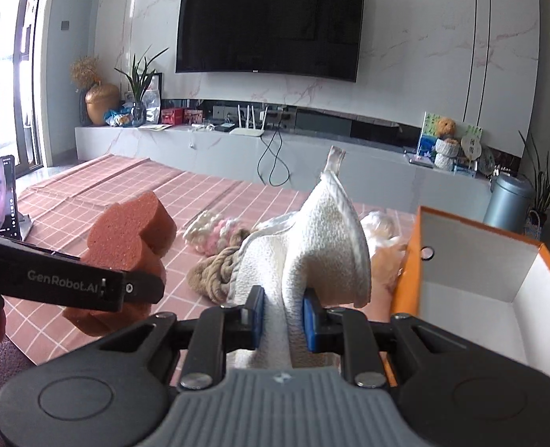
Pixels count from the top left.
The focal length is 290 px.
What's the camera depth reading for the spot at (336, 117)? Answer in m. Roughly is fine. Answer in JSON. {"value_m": 1.7}
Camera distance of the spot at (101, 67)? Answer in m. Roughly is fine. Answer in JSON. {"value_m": 2.0}
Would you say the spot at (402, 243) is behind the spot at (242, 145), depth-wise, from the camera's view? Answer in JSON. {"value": false}
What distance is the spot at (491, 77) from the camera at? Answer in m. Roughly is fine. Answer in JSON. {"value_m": 1.3}
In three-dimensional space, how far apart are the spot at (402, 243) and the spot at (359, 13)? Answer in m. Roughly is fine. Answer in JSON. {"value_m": 1.5}
